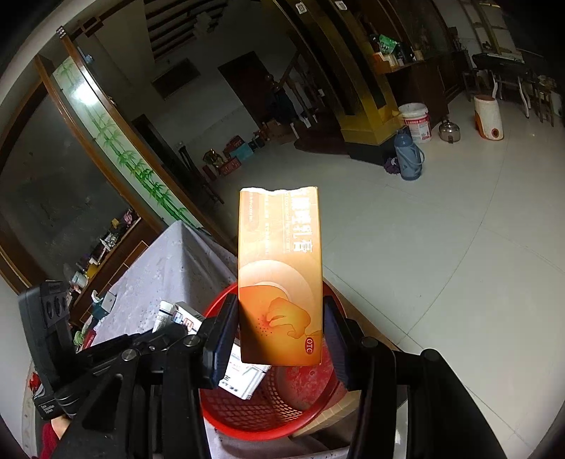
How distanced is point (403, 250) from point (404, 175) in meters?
0.68

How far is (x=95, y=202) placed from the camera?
3.384ft

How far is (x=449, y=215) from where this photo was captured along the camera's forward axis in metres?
0.98

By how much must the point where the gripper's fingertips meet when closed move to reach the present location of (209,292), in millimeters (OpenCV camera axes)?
(-168, 81, 366)

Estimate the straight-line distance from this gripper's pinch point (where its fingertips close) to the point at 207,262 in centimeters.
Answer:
60.9

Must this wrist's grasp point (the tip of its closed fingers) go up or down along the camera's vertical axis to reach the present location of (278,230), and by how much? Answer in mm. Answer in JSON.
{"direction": "up", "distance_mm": 44}

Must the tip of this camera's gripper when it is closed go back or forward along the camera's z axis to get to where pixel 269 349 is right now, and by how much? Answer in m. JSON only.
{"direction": "back", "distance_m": 0.022}

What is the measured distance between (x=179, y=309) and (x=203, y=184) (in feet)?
10.59

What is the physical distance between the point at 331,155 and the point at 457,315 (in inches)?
81.07

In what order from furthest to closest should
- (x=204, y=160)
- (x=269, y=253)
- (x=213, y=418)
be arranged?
(x=204, y=160)
(x=213, y=418)
(x=269, y=253)

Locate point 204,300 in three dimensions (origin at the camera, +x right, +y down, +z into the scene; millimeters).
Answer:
(-161, 124, 441)

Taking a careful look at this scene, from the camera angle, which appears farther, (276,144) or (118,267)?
(276,144)

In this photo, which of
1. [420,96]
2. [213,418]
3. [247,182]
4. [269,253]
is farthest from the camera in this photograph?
[247,182]

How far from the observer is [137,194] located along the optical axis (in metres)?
1.13

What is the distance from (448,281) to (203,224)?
1.42 m

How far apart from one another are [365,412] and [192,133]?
4.76 m

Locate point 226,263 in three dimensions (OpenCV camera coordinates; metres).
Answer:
(-0.213, 0.081, 0.860)

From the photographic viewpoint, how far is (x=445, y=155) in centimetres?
129.1

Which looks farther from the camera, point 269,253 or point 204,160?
point 204,160

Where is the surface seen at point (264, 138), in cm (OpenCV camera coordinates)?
(-30.5, -217.3, 411.3)

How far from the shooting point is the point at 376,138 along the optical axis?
1.49 meters

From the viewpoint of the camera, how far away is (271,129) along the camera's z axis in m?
3.33

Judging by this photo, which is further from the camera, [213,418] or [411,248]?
[411,248]

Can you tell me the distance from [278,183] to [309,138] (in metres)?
0.85

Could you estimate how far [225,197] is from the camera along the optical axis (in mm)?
2998

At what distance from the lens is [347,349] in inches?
2.83

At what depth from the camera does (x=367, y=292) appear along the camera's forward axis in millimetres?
1003
